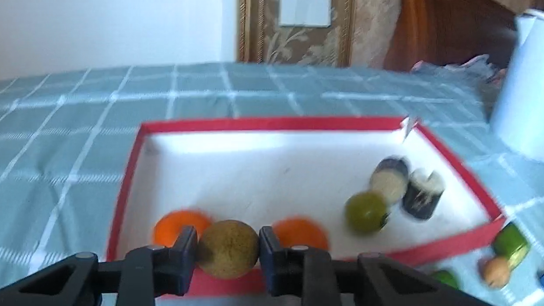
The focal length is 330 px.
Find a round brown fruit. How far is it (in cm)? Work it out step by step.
Pixel: (227, 248)
Opposite edges: (227, 220), (227, 278)
Size in pixels = 278 - 220 = 58 px
Real size: about 2.6 cm
Distance from the camera = focal length * real size / size in pixels = 330 * 2.6 / 58 = 14.8 cm
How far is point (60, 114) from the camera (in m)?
0.421
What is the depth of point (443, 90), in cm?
59.4
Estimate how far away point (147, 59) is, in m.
0.845
